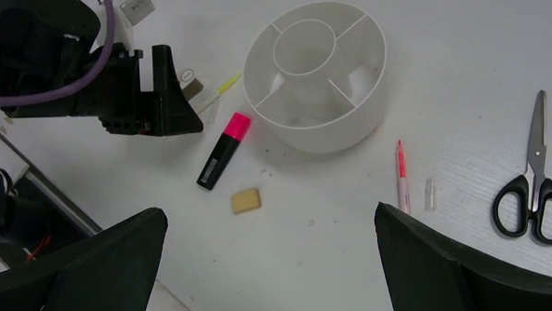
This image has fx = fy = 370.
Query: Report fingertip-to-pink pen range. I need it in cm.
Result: 27.0
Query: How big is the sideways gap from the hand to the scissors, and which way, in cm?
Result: 24.1 to the right
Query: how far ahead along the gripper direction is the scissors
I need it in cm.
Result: 11.5
